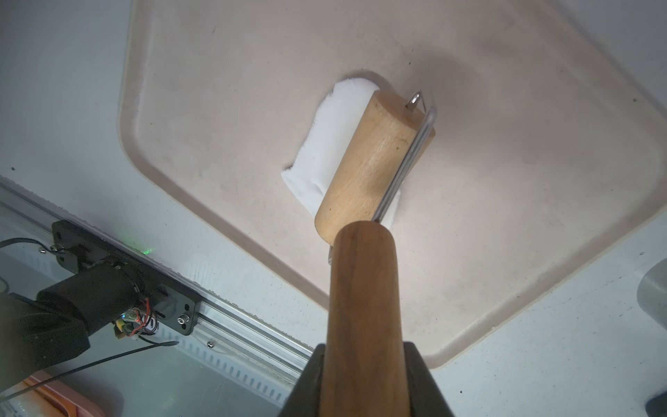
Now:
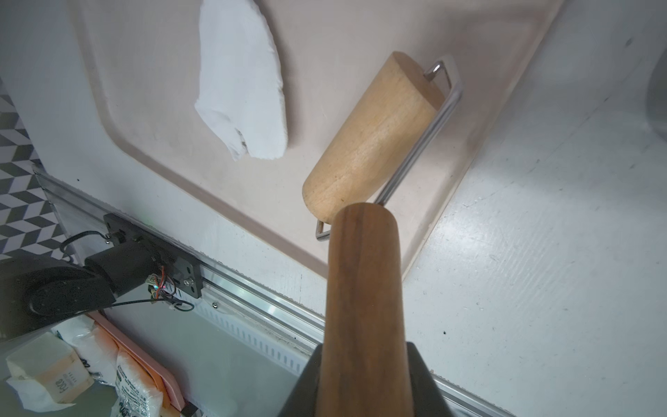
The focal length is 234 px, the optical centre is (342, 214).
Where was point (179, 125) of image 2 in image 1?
[240, 174]
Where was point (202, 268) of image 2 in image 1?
[204, 305]
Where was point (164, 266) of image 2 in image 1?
[149, 298]
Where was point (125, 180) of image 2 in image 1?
[119, 196]
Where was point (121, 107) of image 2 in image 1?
[155, 128]
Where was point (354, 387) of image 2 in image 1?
on the gripper
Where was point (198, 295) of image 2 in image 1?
[189, 332]
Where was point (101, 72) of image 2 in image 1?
[140, 85]
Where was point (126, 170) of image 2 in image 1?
[126, 186]
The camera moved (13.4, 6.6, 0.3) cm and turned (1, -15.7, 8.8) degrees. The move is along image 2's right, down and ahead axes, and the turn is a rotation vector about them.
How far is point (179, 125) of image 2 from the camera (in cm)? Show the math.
Same point in image 1: (240, 174)
Lens distortion: small
Corrected for the turn = (240, 174) rotated by (-1, 15.7, -8.8) degrees = (306, 191)
Parallax in x = 306 − 179 = 127 px
Pixels from centre = 306 − 342 = -36 px
Depth = (focal length × move right − pixels from centre × move ahead) ÷ parallax = (234 × 13.4 − (-36) × 0.3) ÷ 127 = (3135.6 − (-10.8)) ÷ 127 = 3146.4 ÷ 127 = 24.8 cm
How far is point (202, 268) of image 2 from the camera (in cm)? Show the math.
Same point in image 1: (204, 305)
Lens distortion: small
Corrected for the turn = (204, 305) rotated by (-1, 15.7, -8.8) degrees = (293, 314)
Parallax in x = 293 − 202 = 91 px
Pixels from centre = 293 − 342 = -49 px
Depth = (focal length × move right − pixels from centre × move ahead) ÷ parallax = (234 × 13.4 − (-49) × 0.3) ÷ 91 = (3135.6 − (-14.7)) ÷ 91 = 3150.3 ÷ 91 = 34.6 cm
